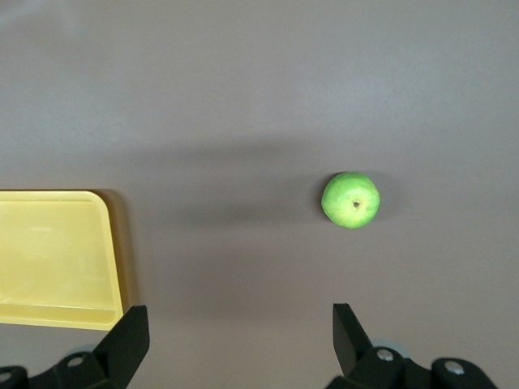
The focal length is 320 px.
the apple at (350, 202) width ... 75mm
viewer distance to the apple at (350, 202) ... 410mm
